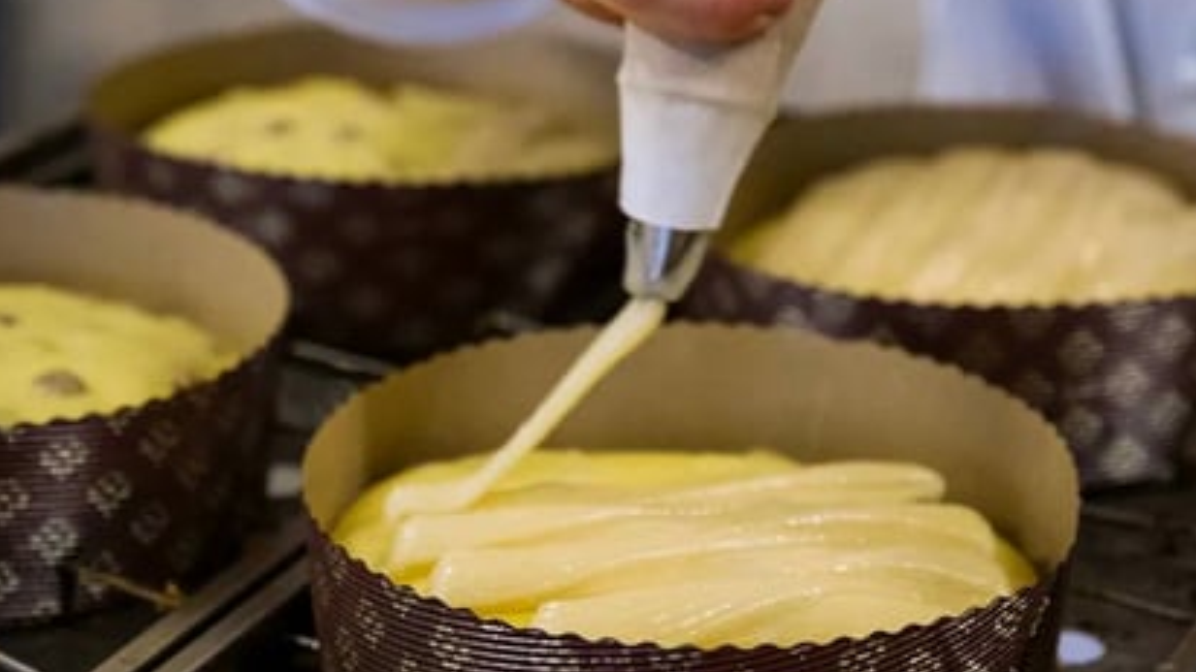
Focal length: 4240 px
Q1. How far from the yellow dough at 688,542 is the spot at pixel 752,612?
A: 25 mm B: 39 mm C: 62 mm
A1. B

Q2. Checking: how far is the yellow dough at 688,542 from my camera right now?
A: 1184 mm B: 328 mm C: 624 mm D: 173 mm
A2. A

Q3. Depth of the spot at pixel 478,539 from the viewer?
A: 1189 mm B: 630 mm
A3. A

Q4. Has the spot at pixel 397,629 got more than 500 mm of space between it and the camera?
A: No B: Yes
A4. B

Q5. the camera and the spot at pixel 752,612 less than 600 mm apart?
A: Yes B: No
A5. B

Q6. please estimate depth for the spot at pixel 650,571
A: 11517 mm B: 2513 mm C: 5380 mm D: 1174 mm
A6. D

